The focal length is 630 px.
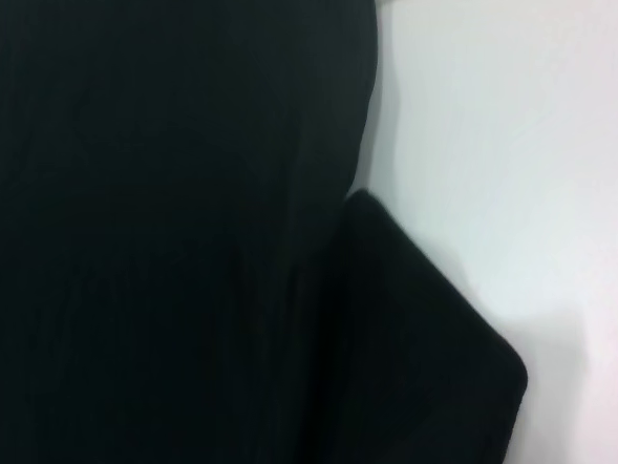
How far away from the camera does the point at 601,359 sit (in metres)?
0.198

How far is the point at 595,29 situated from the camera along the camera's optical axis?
253 mm

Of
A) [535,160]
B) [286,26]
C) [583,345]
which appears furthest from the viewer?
[286,26]

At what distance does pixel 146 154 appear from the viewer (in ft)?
1.046

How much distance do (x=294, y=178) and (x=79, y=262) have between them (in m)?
0.113

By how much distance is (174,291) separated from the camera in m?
0.277

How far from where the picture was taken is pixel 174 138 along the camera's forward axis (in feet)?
1.037

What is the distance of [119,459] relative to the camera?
255 mm

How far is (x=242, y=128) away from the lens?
30.1 centimetres

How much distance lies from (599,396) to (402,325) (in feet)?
0.224

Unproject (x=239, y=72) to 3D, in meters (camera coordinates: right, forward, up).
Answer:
(-0.035, 0.319, 0.079)

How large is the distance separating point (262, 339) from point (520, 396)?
98 mm

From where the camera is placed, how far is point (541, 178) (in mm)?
233

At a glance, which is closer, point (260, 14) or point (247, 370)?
point (247, 370)

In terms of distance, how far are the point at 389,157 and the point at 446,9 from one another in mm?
78

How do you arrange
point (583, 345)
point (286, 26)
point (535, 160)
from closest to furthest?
point (583, 345) → point (535, 160) → point (286, 26)

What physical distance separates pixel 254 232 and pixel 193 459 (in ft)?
0.305

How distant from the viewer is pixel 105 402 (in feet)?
0.878

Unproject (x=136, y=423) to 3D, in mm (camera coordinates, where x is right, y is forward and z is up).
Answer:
(-69, 258, -77)

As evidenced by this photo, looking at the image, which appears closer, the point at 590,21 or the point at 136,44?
the point at 590,21

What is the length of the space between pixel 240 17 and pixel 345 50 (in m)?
0.069

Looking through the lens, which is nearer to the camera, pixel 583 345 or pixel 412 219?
pixel 583 345

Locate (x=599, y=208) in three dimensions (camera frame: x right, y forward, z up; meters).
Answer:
(0.100, 0.219, 0.008)
